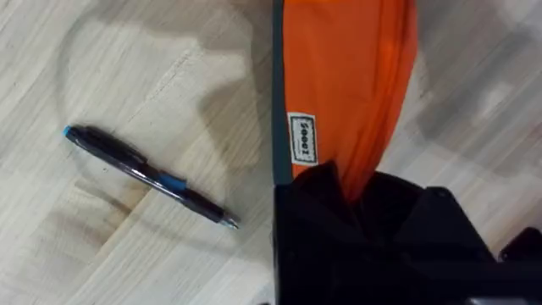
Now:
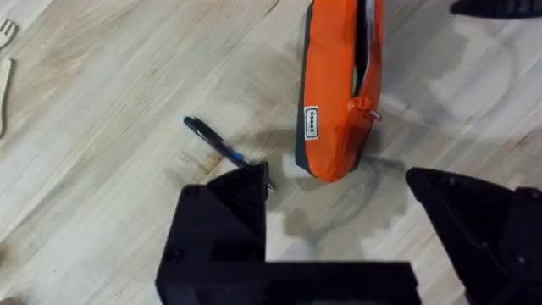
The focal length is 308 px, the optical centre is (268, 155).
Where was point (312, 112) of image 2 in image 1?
[303, 123]
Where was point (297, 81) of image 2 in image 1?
[264, 53]
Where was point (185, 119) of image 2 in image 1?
[70, 130]
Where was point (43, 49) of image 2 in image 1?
out of view
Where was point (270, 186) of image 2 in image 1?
[232, 221]
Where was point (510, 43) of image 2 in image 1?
out of view
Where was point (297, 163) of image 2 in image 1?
[271, 189]
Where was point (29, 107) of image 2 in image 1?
out of view
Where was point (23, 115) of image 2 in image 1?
out of view
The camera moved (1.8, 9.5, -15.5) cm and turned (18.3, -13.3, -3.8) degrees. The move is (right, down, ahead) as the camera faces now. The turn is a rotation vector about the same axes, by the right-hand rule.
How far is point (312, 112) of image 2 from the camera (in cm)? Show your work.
Match in image 1: (303, 123)
Lens distortion: small
With the camera's turn undone = (303, 123) rotated by (-18.3, 13.3, 3.8) degrees = (380, 229)
Parallax in y = 229 - 112 = 117 px
Pixels from centre = 229 - 155 = 74 px
Depth = (focal length · move down - pixels from centre · move ahead) / parallax = (308 · 9.5 - 74 · (-15.5)) / 117 = (2926 - (-1147)) / 117 = 4073 / 117 = 34.8 cm
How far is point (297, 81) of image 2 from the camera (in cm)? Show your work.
Match in image 1: (264, 53)
Lens distortion: small
With the camera's turn undone = (264, 53) rotated by (-18.3, 13.3, 3.8) degrees = (339, 156)
Parallax in y = 156 - 81 = 75 px
Pixels from centre = 156 - 155 = 1 px
Depth = (focal length · move down - pixels from centre · move ahead) / parallax = (308 · 9.5 - 1 · (-15.5)) / 75 = (2926 - (-15.5)) / 75 = 2941.5 / 75 = 39.2 cm
